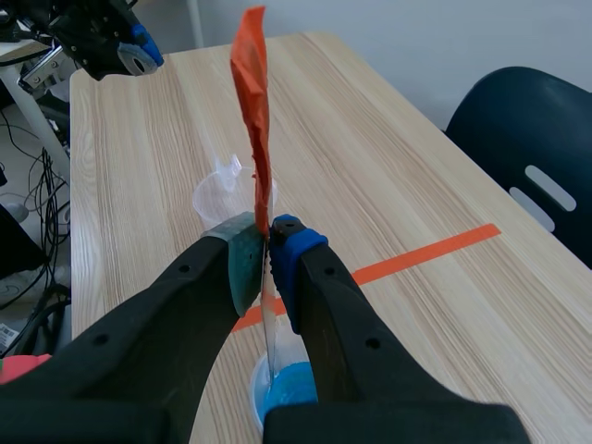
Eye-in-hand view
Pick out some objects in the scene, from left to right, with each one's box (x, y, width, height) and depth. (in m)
1. clear plastic cup: [192, 154, 86, 75], 0.436 m
2. red object: [230, 6, 42, 230], 0.084 m
3. orange tape strip: [232, 224, 268, 107], 0.446 m
4. clear plastic cup: [250, 318, 67, 115], 0.324 m
5. black plastic chair: [446, 68, 146, 199], 0.659 m

